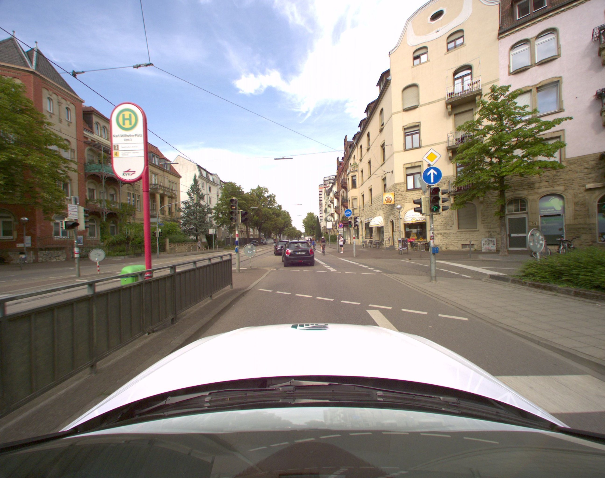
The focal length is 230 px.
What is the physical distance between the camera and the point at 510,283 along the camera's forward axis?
252 inches

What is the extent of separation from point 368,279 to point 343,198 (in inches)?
1412

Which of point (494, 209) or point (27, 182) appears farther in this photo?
point (27, 182)

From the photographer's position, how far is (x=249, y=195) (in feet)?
173

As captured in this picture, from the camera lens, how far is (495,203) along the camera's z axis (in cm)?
1318

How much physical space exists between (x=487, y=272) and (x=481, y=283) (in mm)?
2534

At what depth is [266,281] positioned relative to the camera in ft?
26.9

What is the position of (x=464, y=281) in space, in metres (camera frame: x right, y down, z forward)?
(5.12, 1.40, 7.33)

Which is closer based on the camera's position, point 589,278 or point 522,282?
point 589,278

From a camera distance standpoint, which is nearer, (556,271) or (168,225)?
(556,271)

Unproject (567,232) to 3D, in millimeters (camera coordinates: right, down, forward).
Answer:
(16094, -291, 13989)

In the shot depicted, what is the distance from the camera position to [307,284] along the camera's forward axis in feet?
24.5

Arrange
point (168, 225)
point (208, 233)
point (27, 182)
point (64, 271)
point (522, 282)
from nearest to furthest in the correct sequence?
point (522, 282)
point (64, 271)
point (27, 182)
point (168, 225)
point (208, 233)

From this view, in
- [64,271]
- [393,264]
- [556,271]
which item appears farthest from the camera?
[64,271]

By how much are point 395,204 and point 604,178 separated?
11.6 m

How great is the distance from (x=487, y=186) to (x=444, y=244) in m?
5.69

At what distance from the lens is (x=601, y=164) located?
13.1m

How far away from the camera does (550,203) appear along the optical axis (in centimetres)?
1461

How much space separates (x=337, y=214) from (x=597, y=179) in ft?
149

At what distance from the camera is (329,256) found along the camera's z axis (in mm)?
18386

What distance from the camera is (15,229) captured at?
63.8 ft

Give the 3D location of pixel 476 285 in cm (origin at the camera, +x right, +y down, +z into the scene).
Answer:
(507, 140, 678)

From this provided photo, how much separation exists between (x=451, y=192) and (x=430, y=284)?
43.3 ft
